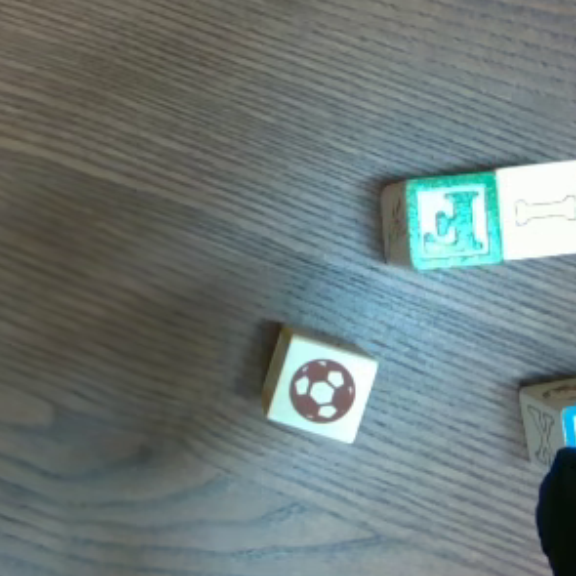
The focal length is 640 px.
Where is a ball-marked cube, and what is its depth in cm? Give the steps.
Pixel: (319, 383)
Endpoints: (270, 370), (368, 398)
Size in the image = sqrt((368 - 270)^2 + (398 - 370)^2) = 102 px
Actual size: about 3.3 cm
Depth = focal length * actual size / size in the image = 640 * 3.3 / 102 = 20.7 cm
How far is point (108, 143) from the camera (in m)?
0.241
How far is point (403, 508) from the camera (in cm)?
24.2
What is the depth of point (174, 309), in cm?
24.1
